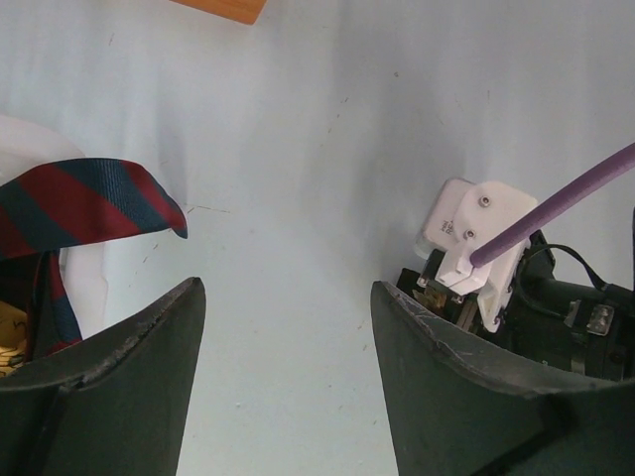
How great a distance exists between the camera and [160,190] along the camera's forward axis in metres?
0.227

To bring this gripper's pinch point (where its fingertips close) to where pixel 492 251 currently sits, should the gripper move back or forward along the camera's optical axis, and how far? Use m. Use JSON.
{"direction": "forward", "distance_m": 0.049}

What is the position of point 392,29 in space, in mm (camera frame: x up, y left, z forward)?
(183, -65, 377)

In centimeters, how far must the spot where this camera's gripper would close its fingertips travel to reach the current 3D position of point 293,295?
18.0

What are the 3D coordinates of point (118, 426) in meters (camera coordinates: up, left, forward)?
(-0.035, 0.037, 0.076)

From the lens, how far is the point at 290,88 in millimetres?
334

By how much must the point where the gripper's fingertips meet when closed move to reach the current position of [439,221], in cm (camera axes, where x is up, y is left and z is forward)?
(2.6, -7.1, 6.3)

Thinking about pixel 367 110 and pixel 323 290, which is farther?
pixel 367 110

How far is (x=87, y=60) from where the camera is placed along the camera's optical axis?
10.74 inches

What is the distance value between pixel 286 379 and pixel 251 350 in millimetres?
36

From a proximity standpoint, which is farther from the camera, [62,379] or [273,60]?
[273,60]

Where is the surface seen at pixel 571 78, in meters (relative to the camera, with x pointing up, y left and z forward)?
(0.170, -0.271, 0.470)

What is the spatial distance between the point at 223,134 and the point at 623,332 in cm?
26.8

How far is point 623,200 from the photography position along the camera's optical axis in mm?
495

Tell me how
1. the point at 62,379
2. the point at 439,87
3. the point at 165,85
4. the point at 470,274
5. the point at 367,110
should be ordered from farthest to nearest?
the point at 439,87
the point at 367,110
the point at 165,85
the point at 470,274
the point at 62,379

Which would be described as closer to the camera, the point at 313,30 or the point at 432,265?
the point at 432,265

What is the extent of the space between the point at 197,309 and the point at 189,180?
177 mm

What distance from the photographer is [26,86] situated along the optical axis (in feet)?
0.843

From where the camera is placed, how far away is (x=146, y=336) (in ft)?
0.299

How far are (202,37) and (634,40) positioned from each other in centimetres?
50.6

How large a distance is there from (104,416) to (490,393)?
0.203 ft

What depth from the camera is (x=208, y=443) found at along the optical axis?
29.6 cm

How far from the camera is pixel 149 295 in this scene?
0.283m

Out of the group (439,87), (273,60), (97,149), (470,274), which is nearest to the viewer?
(470,274)

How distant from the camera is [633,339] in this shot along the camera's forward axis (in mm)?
215

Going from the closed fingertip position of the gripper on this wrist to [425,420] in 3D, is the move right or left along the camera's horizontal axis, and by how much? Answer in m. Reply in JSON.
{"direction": "right", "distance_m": 0.035}

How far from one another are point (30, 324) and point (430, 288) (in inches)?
10.29
